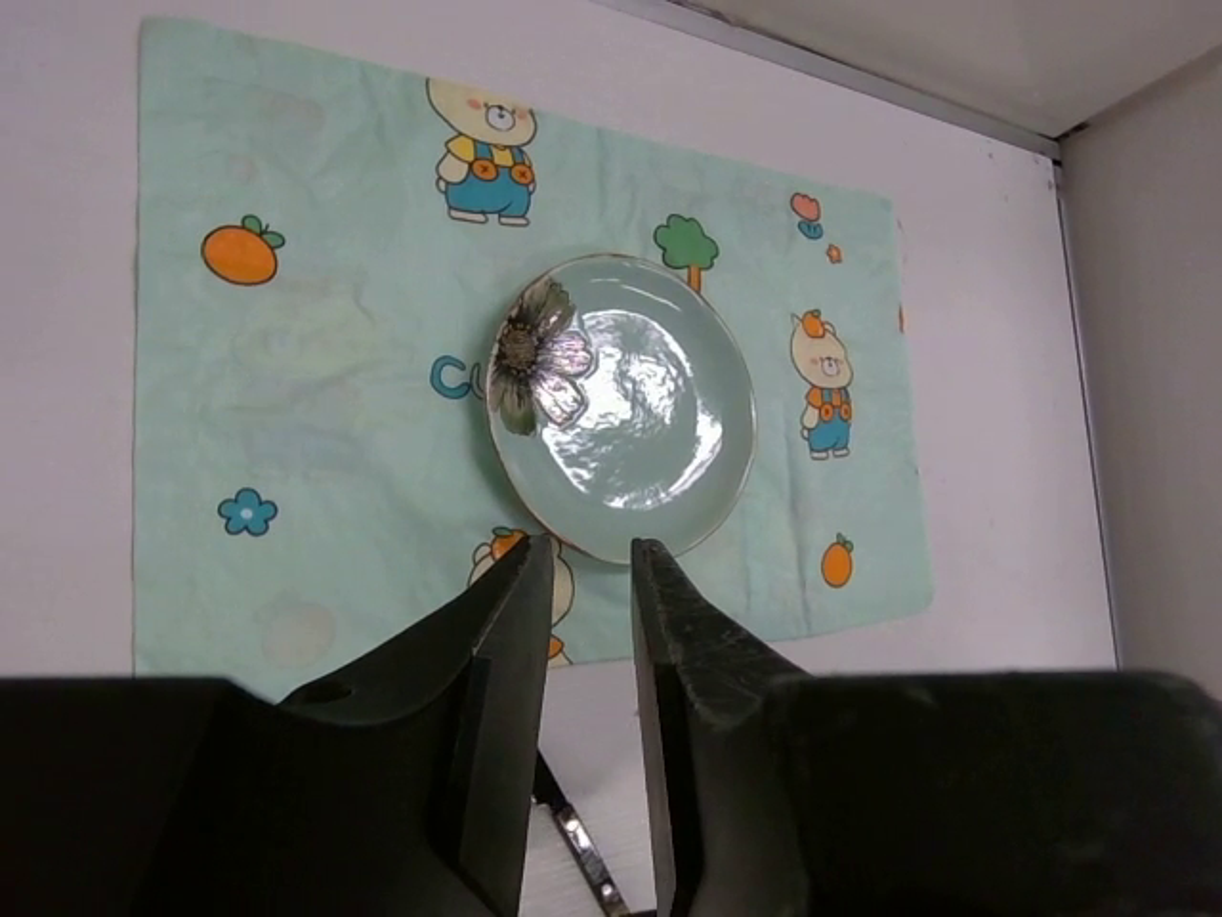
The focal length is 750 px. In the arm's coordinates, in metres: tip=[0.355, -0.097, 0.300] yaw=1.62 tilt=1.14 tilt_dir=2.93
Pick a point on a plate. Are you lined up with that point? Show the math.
Plate: pixel (621, 402)
Going straight down, the gripper lands at: (342, 585)
Error right in the image: about 0.168 m
Error up in the image: about 0.120 m
Image right, in the arm's axes = (cos(yaw), sin(yaw)) = (cos(1.62), sin(1.62)) = (-0.049, 0.999)
Image up, in the arm's axes = (-sin(yaw), cos(yaw)) = (-0.999, -0.049)
Move = error right * image right + error up * image up = 0.168 * (-0.049, 0.999) + 0.120 * (-0.999, -0.049) = (-0.128, 0.162) m
New position = tip + move = (0.355, -0.097) + (-0.128, 0.162) = (0.227, 0.065) m
Distance to move = sqrt((-0.128)^2 + 0.162^2) = 0.206 m
Lined up (within 0.02 m)? 0.206 >= 0.02, so no
